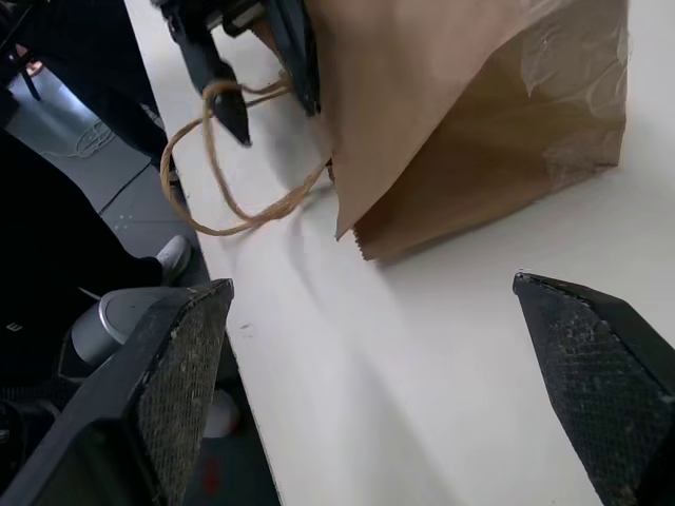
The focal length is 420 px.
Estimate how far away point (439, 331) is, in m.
0.180
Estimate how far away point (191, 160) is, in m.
0.296
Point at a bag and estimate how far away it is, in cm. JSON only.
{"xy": [423, 65], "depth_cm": 15.3}
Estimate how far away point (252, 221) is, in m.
0.245
